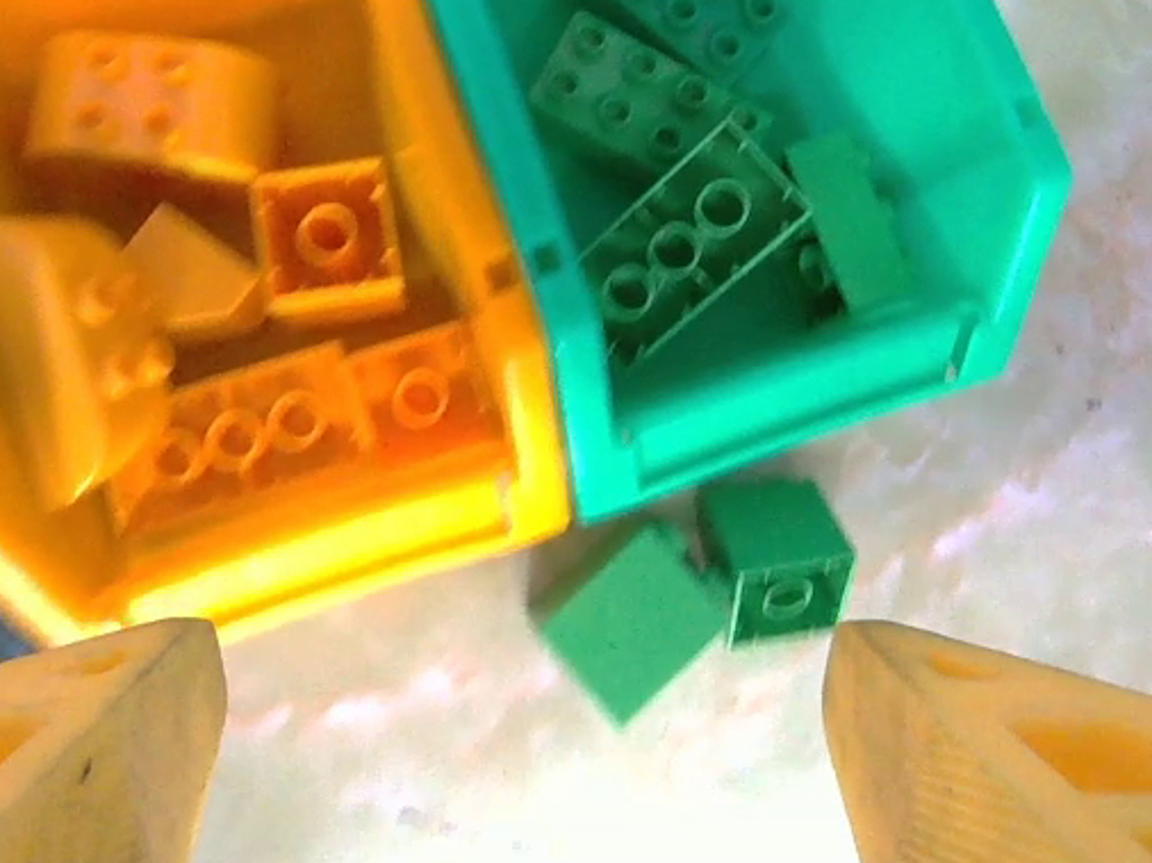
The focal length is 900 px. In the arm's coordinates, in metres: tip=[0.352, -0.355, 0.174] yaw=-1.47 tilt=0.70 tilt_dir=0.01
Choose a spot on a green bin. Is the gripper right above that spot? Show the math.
Green bin: pixel (968, 103)
Spot straight below the gripper: (483, 547)
Gap right in the image ≈ 0.108 m
Gap up in the image ≈ 0.103 m
Image right, in the arm's axes = (cos(yaw), sin(yaw)) = (cos(-1.47), sin(-1.47)) = (0.101, -0.995)
Image up, in the arm's axes = (-sin(yaw), cos(yaw)) = (0.995, 0.101)
Move = gap right × image right + gap up × image up = 0.108 × (0.101, -0.995) + 0.103 × (0.995, 0.101) = (0.113, -0.097) m
Goal = tip + move = (0.352, -0.355) + (0.113, -0.097) = (0.465, -0.452) m
Distance to move = √(0.113² + (-0.097)²) = 0.149 m
Lined up (within 0.02 m)? 0.149 ≥ 0.02, so no
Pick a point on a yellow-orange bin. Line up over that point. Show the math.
Yellow-orange bin: pixel (467, 194)
Spot straight below the gripper: (483, 547)
Gap right in the image ≈ -0.007 m
Gap up in the image ≈ 0.073 m
Image right, in the arm's axes = (cos(yaw), sin(yaw)) = (cos(-1.47), sin(-1.47)) = (0.101, -0.995)
Image up, in the arm's axes = (-sin(yaw), cos(yaw)) = (0.995, 0.101)
Move = gap right × image right + gap up × image up = -0.007 × (0.101, -0.995) + 0.073 × (0.995, 0.101) = (0.072, 0.014) m
Goal = tip + move = (0.352, -0.355) + (0.072, 0.014) = (0.424, -0.341) m
Distance to move = √(0.072² + 0.014²) = 0.073 m
Lined up already (within 0.02 m)? 0.073 ≥ 0.02, so no
